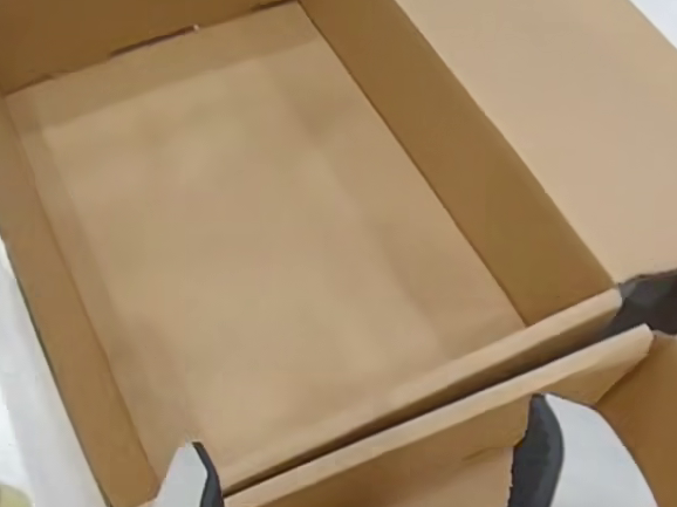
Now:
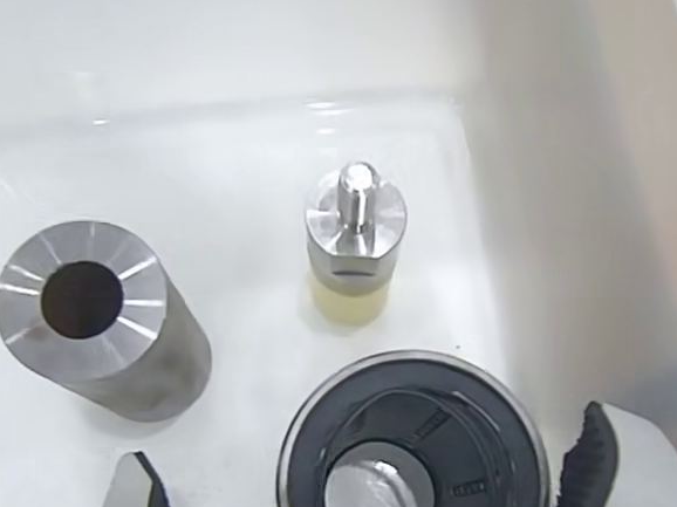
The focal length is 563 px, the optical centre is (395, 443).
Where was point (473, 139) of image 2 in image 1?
hidden
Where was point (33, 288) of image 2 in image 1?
out of view
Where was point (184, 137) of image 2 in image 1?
out of view
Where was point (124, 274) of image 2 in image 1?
out of view
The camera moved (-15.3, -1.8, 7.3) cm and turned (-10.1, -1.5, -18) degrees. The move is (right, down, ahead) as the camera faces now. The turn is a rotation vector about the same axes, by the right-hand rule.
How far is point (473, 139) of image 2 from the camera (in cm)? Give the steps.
In image 1: hidden, so can't triangulate
Estimated depth ≈ 19.0 cm
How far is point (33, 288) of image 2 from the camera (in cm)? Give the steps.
In image 1: out of view, so can't triangulate
Estimated depth ≈ 12.2 cm
